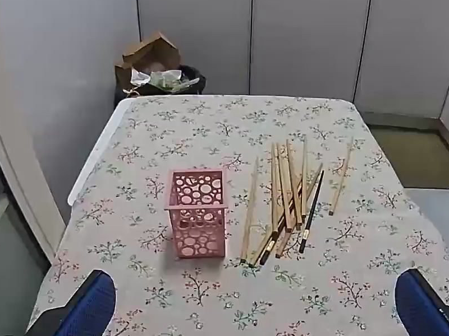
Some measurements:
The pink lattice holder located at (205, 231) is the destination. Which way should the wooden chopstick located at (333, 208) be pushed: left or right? left
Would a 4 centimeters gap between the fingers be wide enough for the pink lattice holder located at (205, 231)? no
